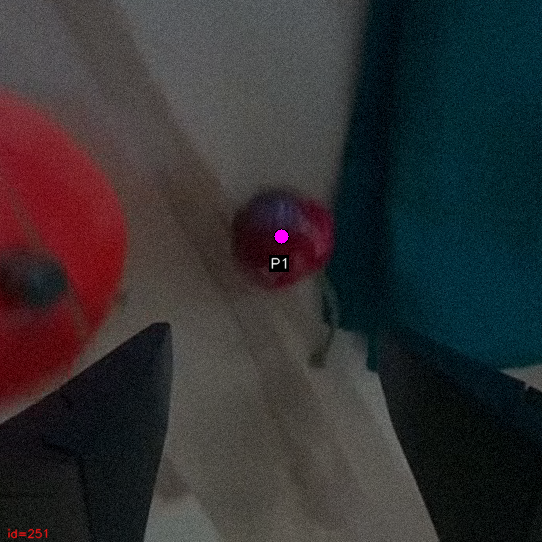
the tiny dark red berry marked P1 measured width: 2 centimetres.
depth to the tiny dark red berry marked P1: 11 centimetres.
